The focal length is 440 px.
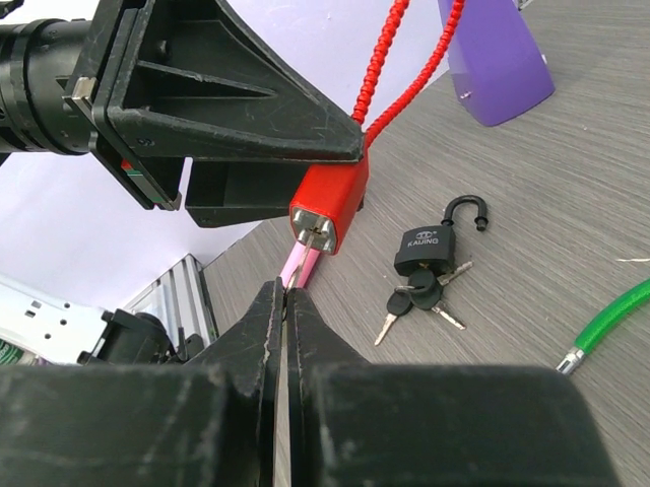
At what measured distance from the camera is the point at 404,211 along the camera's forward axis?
0.542 meters

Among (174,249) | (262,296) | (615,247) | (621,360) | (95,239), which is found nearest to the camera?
(262,296)

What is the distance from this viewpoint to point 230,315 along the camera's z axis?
1.969ft

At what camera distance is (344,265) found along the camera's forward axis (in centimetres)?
53.7

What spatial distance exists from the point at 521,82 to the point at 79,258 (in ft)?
2.278

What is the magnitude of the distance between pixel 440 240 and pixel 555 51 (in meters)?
0.335

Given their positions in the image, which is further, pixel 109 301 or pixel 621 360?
pixel 109 301

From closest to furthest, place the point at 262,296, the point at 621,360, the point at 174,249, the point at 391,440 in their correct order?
the point at 391,440 < the point at 262,296 < the point at 621,360 < the point at 174,249

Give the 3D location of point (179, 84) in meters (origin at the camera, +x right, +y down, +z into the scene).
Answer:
(-0.051, -0.055, 0.150)

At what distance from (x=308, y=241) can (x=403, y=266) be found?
1.013ft

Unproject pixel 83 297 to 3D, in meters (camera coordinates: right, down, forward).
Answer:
(-0.426, 0.096, 0.744)

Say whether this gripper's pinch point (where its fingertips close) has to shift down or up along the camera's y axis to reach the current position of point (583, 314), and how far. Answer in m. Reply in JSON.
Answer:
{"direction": "down", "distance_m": 0.038}

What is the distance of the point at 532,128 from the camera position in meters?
0.516

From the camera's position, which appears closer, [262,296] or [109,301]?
[262,296]

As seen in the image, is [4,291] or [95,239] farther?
[95,239]

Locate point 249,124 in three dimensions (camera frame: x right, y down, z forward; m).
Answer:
(-0.026, -0.041, 0.150)

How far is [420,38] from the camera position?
74.2 cm

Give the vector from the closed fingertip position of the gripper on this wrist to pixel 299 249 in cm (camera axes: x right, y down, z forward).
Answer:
(-2.0, -1.0, 40.7)

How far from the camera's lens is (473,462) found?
31mm

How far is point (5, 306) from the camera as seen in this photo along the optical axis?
0.389m

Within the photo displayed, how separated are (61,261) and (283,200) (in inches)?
26.01

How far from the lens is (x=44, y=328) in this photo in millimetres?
398

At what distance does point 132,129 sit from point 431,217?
0.414 meters

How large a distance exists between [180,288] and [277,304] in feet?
2.078

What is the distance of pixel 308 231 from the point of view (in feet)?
0.502

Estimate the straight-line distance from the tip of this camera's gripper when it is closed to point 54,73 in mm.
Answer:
129

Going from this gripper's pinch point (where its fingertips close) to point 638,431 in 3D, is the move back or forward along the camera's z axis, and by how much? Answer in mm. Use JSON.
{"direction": "forward", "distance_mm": 140}
